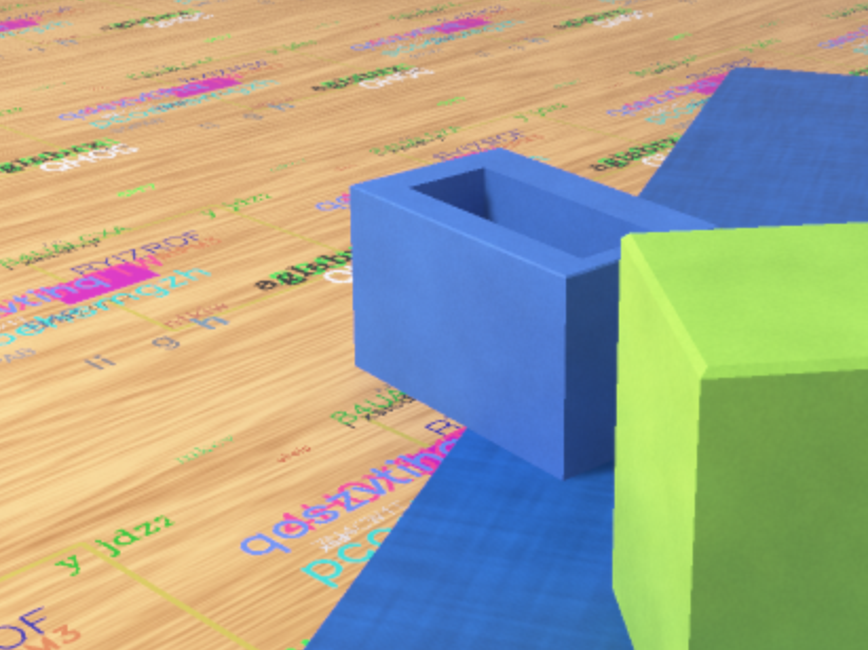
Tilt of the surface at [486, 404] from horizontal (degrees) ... 90°
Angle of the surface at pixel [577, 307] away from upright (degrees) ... 0°
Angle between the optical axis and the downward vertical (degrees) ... 66°
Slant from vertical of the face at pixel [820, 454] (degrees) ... 0°
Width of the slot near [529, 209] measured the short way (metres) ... 0.025 metres
